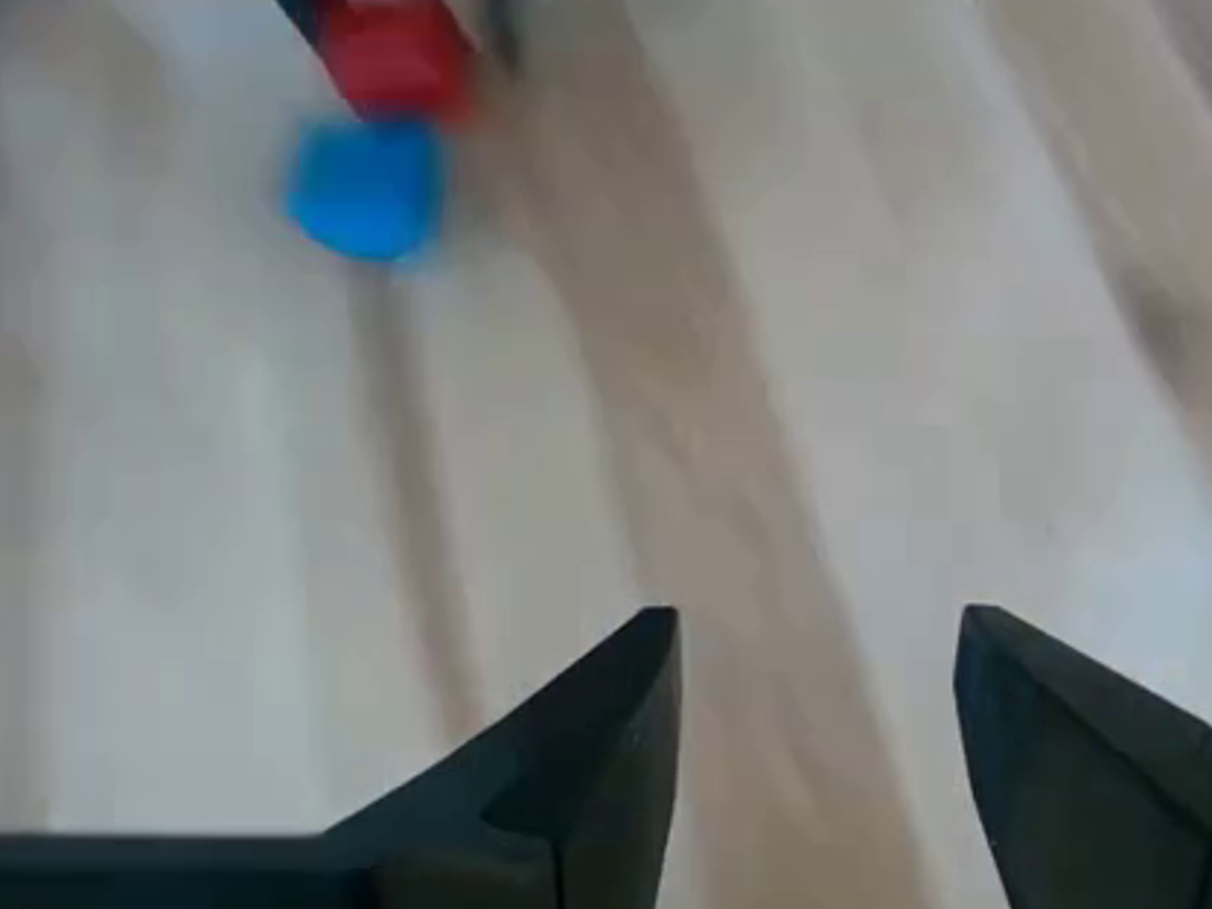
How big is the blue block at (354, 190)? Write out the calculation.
True span ≈ 4.2 cm
Endpoints: (289, 190), (444, 190)
Span in the image = 444 - 289 = 155 px
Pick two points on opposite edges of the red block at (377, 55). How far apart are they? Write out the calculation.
True span ≈ 4.1 cm
Endpoints: (321, 55), (470, 55)
Span in the image = 470 - 321 = 149 px
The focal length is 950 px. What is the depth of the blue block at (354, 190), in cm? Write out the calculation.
Depth = focal length × true span / span in the image = 950 × 4.2 / 155 = 25.7 cm
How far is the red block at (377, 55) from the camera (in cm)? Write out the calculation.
Depth = focal length × true span / span in the image = 950 × 4.1 / 149 = 26.1 cm
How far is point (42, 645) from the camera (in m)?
0.258
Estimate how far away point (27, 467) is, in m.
0.277
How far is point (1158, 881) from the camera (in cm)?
6.6
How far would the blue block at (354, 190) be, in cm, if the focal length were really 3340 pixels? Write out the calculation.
Depth = focal length × true span / span in the image = 3340 × 4.2 / 155 = 90.5 cm
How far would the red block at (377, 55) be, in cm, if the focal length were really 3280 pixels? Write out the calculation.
Depth = focal length × true span / span in the image = 3280 × 4.1 / 149 = 90.3 cm
